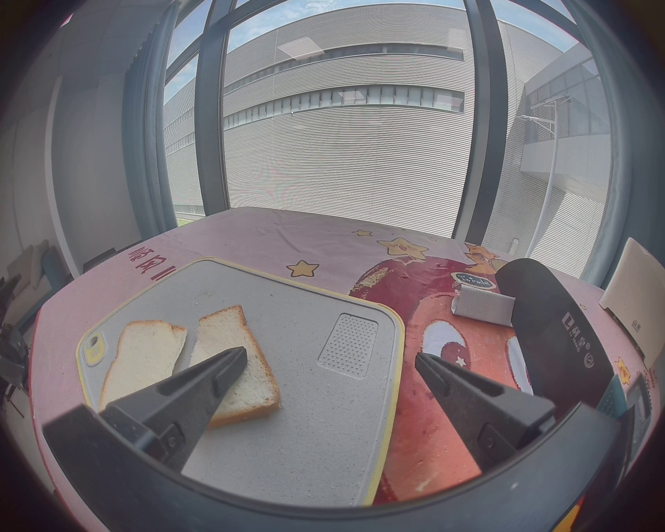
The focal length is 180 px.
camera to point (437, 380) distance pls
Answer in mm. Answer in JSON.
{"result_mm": 72}
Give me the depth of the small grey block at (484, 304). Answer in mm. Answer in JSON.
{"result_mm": 135}
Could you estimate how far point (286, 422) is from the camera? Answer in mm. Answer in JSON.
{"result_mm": 73}
